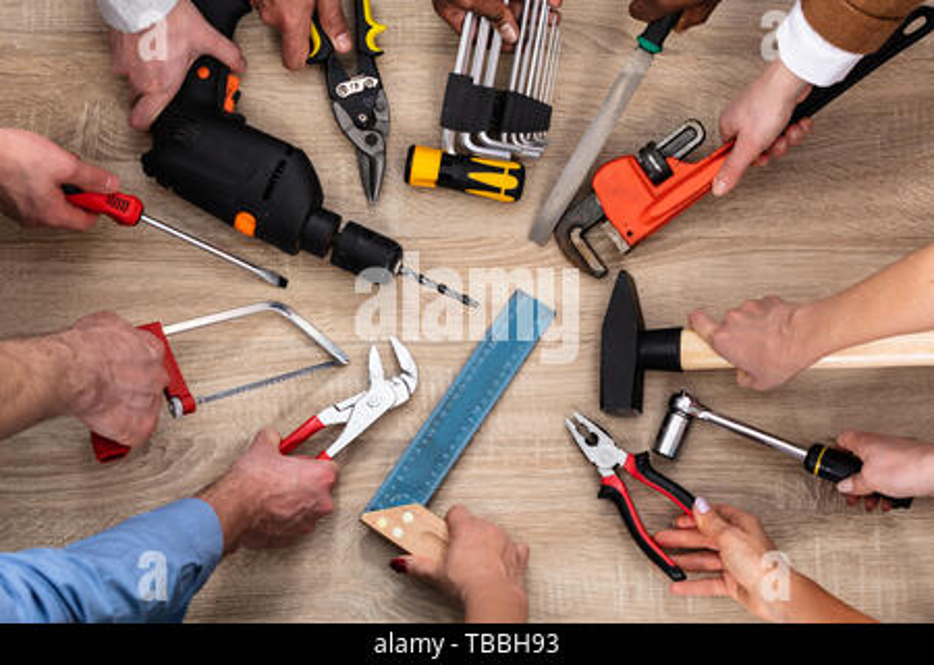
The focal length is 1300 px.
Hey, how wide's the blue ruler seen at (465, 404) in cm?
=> 4.1 centimetres.
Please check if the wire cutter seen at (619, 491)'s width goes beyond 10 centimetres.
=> No.
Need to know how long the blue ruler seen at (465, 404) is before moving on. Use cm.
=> 24.1 centimetres.
